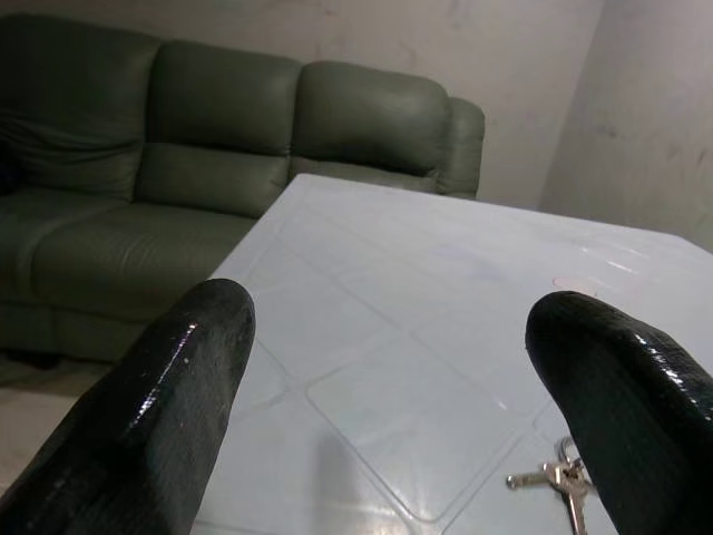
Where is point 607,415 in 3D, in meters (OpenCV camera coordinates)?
(0.041, 0.024, 0.075)

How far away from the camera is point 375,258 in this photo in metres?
0.517

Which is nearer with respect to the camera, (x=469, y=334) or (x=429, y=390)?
(x=429, y=390)

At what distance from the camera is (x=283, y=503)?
20.4cm

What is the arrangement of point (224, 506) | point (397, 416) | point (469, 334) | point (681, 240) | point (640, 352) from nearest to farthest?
point (640, 352)
point (224, 506)
point (397, 416)
point (469, 334)
point (681, 240)

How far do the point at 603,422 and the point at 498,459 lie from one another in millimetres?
196

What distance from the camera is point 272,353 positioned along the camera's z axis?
310 mm

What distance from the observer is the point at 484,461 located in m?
0.249

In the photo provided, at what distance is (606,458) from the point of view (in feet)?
0.250

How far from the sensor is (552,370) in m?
0.093

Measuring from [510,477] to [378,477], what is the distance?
72 millimetres

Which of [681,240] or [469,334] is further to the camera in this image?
[681,240]

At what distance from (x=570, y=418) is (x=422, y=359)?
25.2 cm

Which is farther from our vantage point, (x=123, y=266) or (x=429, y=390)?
(x=123, y=266)

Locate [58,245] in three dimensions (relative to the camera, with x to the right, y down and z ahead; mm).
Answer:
(-694, -54, 1033)

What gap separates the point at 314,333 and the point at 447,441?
129 mm

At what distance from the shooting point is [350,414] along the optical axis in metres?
0.266

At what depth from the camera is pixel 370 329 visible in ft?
1.194

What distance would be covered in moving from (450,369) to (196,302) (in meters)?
0.272

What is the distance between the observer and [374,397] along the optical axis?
0.933ft

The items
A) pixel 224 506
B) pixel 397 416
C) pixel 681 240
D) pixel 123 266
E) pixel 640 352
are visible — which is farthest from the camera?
pixel 123 266

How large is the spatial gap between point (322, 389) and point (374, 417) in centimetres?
3.8

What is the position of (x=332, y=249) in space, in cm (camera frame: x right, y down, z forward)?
(-3.2, -2.3, 52.2)
